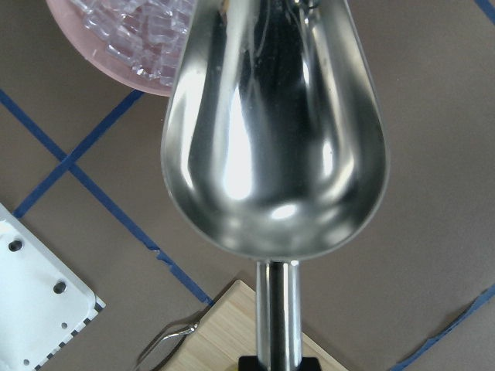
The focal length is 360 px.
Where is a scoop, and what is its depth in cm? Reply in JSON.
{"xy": [275, 164], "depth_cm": 10.1}
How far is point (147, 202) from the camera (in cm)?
36.1
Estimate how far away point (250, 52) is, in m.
0.100
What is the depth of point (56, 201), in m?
0.362
